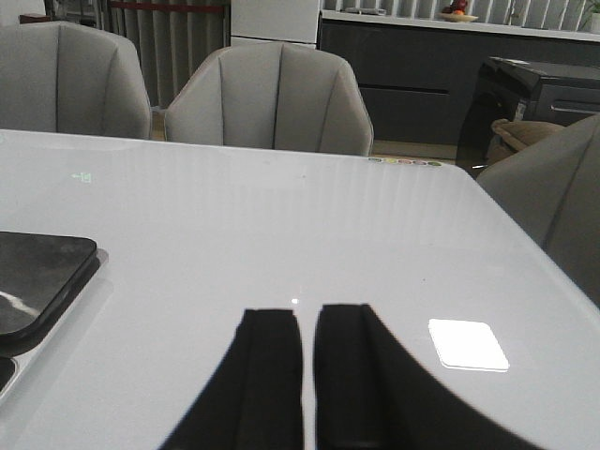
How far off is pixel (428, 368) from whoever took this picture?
approx. 37.5 cm
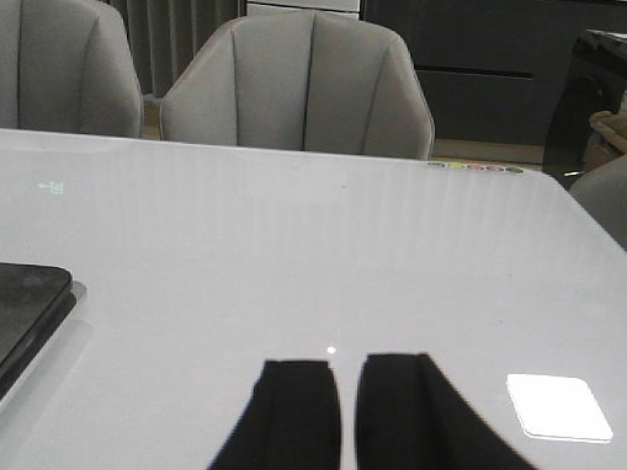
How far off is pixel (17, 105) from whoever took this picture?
approx. 114.9 cm
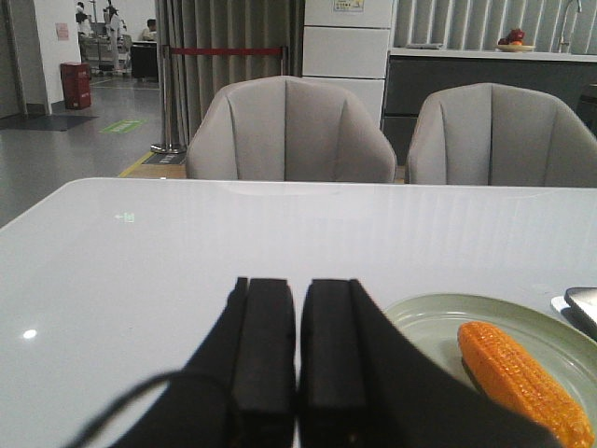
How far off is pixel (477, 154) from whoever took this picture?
approx. 116.5 cm
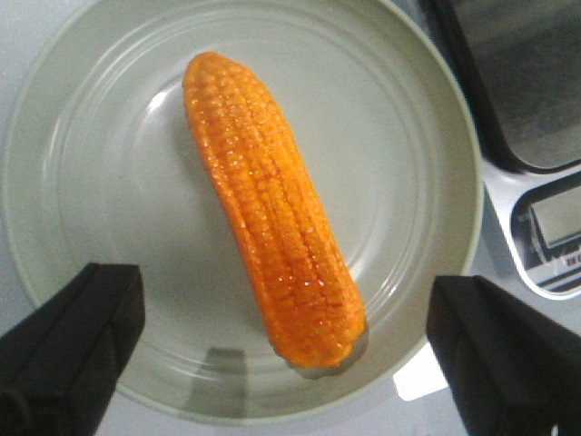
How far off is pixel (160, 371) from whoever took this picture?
approx. 18.2 cm
